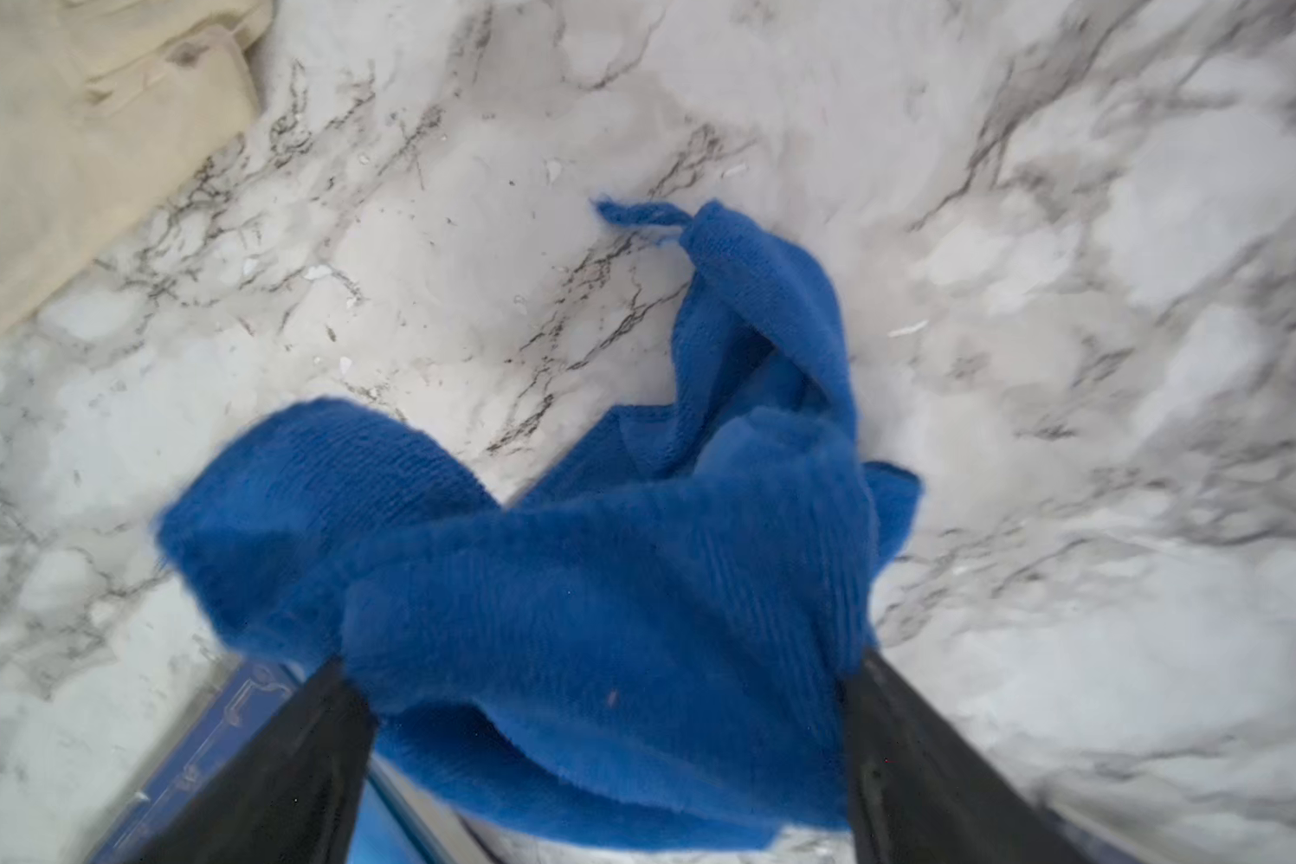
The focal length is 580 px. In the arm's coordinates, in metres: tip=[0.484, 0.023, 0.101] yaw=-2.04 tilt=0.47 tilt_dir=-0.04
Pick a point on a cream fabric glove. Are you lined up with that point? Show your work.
Cream fabric glove: pixel (37, 87)
Spot straight below the gripper: (650, 506)
Error right in the picture ≈ -0.227 m
Error up in the picture ≈ 0.135 m
Picture right, in the arm's axes = (cos(yaw), sin(yaw)) = (cos(-2.04), sin(-2.04)) = (-0.452, -0.892)
Picture up, in the arm's axes = (-sin(yaw), cos(yaw)) = (0.892, -0.452)
Move = error right × picture right + error up × picture up = -0.227 × (-0.452, -0.892) + 0.135 × (0.892, -0.452) = (0.223, 0.141) m
Target = tip + move = (0.484, 0.023) + (0.223, 0.141) = (0.707, 0.164) m
Distance to move = √(0.223² + 0.141²) = 0.264 m
Lined up (within 0.02 m)? 0.264 ≥ 0.02, so no
